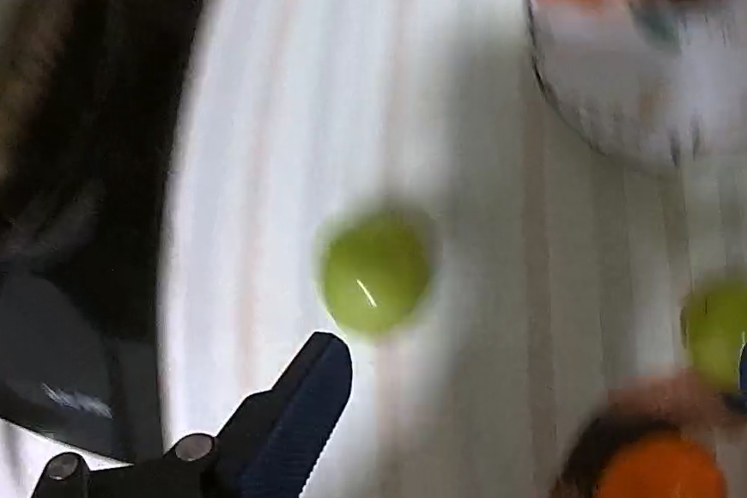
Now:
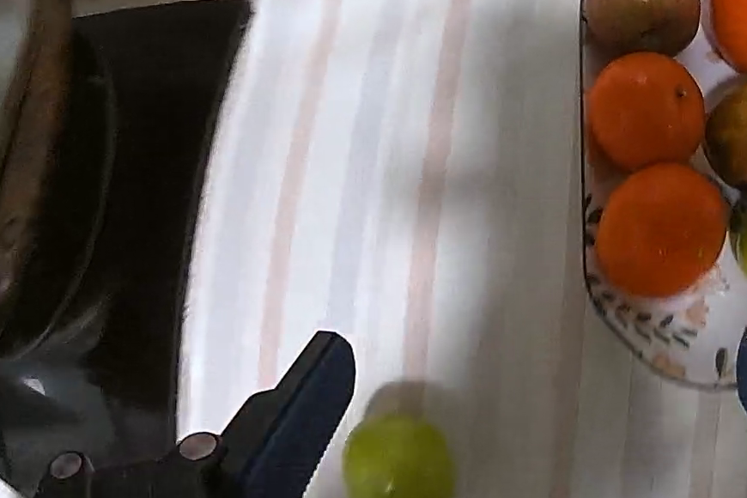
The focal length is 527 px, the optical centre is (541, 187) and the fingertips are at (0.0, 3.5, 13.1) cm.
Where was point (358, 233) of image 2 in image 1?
[335, 84]
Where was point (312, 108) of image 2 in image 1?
out of view
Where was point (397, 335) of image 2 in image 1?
[371, 156]
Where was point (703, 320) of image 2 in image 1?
[651, 112]
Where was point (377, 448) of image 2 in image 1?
[354, 252]
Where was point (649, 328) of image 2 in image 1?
[603, 124]
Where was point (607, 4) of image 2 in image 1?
out of view
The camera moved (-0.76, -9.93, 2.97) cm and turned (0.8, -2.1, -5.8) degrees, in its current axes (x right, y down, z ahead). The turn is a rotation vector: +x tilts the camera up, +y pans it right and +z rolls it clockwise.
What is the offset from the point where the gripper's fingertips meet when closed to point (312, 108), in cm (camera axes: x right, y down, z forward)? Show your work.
Match in image 1: out of view, so can't triangulate
Estimated depth ≈ 30.3 cm
Right of the camera ≈ -14.2 cm
Down from the camera ≈ -4.9 cm
Offset = (right, down, depth) - fingertips = (-14.2, -4.9, 30.3) - (0.0, 3.5, 13.1) = (-14.2, -8.4, 17.2) cm
Between the fingers? no
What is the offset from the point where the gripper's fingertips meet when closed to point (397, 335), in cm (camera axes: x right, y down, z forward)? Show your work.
Match in image 1: (371, 156)
Lens distortion: small
Corrected for the turn = (371, 156) rotated by (-0.8, 2.1, 5.8) degrees = (396, 148)
Parallax in y = 148 - 335 = -187 px
Pixels from centre = 148 - 187 = -39 px
Depth = (focal length × move down - pixels from centre × move ahead) / parallax = (527 × (-9.93) - (-39) × 2.97) / (-187) = (-5233.11 - (-115.83)) / (-187) = -5117.28 / (-187) = 27.4 cm
Right of the camera ≈ -7.9 cm
Down from the camera ≈ 8.1 cm
Offset = (right, down, depth) - fingertips = (-7.9, 8.1, 27.4) - (0.0, 3.5, 13.1) = (-7.9, 4.6, 14.3) cm
Between the fingers? no
